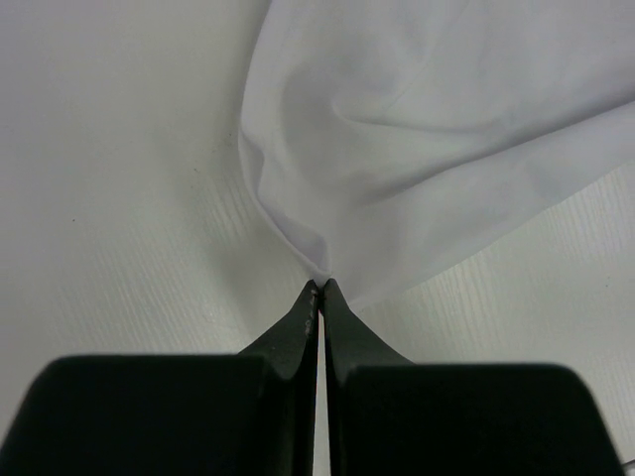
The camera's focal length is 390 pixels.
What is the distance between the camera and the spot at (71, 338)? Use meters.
0.213 m
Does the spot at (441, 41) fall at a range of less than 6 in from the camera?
No
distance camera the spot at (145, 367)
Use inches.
1.3 in
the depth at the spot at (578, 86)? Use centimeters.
22.0 cm
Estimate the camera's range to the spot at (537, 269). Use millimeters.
233 mm
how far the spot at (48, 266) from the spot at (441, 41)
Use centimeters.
24.5 cm
